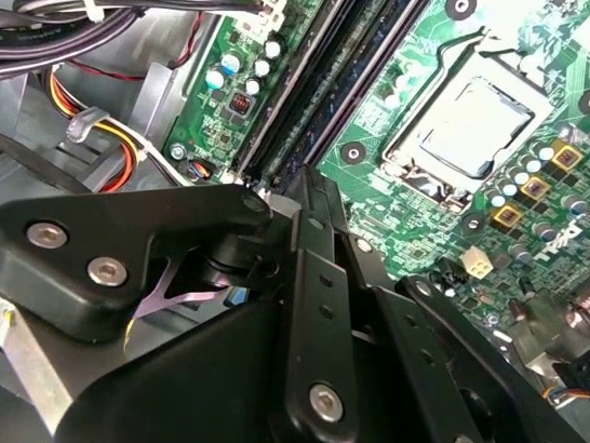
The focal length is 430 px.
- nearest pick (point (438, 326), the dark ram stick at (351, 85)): Point (438, 326)
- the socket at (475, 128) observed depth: 19 cm
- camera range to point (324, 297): 9 cm
